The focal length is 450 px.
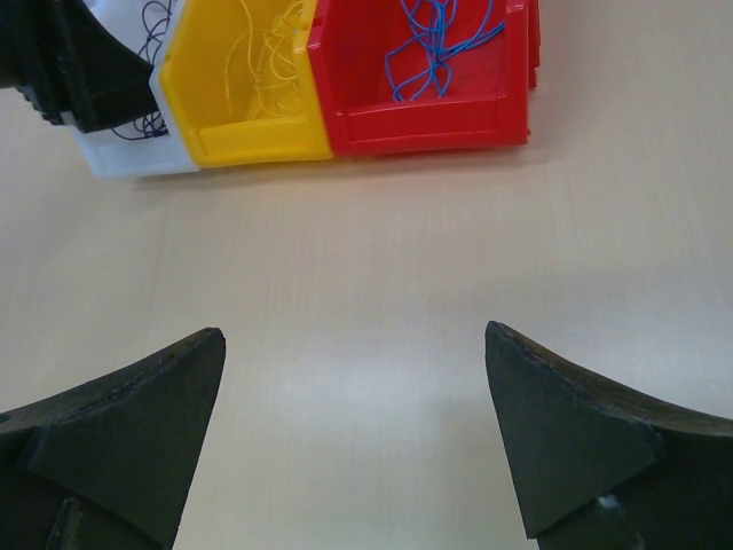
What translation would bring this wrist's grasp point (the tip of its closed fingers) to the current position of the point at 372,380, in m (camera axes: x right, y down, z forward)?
(0.008, 0.040, 0.112)

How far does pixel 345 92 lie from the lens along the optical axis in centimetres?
27.5

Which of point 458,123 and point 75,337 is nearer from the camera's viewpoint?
point 458,123

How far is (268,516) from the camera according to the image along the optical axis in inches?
10.27

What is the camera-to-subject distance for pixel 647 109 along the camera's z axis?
24.6 centimetres

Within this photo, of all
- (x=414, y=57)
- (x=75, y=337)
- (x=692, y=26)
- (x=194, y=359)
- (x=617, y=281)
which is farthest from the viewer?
(x=75, y=337)

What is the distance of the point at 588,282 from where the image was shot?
0.758ft

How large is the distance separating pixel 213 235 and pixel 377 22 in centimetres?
19.6

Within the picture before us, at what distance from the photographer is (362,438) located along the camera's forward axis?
0.830ft

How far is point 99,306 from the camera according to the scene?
0.380 meters

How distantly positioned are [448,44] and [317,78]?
10.7cm

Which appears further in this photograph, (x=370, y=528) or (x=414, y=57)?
(x=414, y=57)

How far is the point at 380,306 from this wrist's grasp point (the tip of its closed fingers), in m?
0.126

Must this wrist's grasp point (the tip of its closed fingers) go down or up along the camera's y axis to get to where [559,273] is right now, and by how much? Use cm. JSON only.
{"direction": "up", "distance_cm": 2.2}

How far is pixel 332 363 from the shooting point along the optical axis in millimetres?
275

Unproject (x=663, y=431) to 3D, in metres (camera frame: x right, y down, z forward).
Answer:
(0.041, 0.022, 0.063)

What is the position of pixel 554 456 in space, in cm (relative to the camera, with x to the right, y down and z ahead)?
(4.0, 3.8, 9.5)

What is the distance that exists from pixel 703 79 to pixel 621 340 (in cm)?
14.9

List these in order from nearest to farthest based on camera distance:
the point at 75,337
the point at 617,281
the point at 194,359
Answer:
the point at 194,359 → the point at 617,281 → the point at 75,337

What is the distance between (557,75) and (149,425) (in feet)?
0.941

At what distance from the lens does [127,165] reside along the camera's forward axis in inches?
14.07

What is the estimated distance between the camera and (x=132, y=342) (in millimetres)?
350

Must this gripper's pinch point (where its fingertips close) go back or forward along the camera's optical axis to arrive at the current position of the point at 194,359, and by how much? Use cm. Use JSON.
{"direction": "back", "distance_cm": 2.5}

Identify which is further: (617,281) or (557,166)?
(557,166)

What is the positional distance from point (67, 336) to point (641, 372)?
0.425 meters

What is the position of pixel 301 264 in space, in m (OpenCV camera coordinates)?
(-0.045, -0.010, 0.308)

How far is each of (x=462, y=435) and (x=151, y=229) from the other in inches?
11.89
